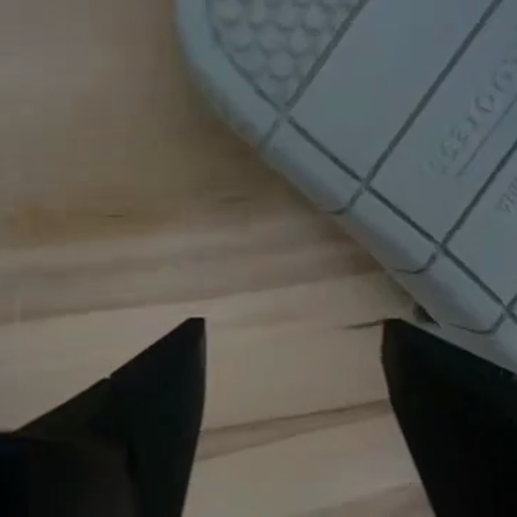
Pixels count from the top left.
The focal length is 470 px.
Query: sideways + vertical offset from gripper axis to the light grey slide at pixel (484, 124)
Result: right 4.8 centimeters and up 4.8 centimeters
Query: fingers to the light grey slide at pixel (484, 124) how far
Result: 7.2 centimeters
